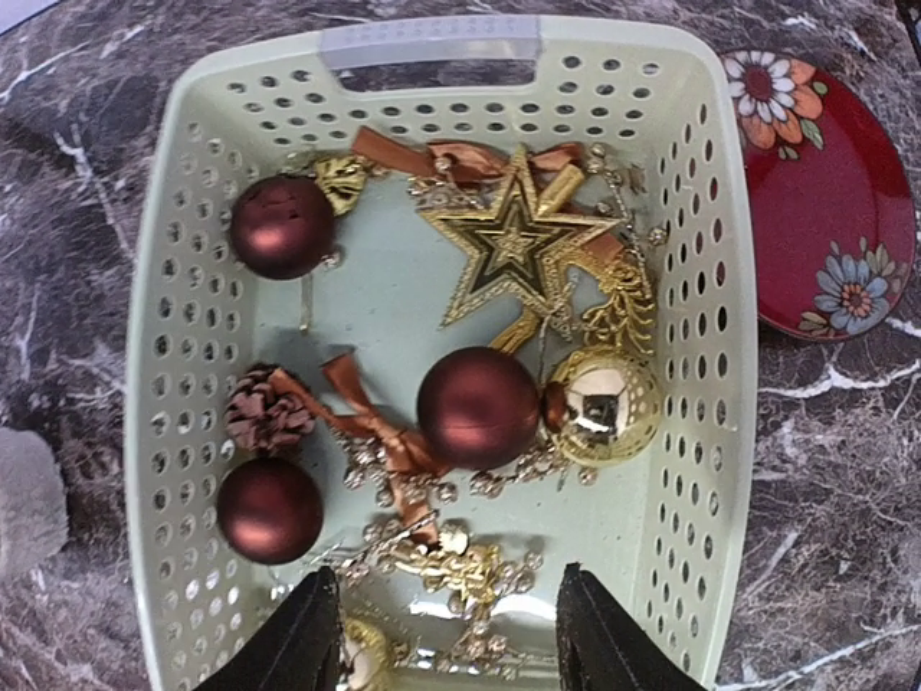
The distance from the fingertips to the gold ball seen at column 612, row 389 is 108 mm.
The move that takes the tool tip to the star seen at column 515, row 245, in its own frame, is 29 mm right, 36 mm up and 149 mm forward.
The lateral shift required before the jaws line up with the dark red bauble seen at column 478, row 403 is 11 mm right.
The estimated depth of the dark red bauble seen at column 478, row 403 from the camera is 178 mm.
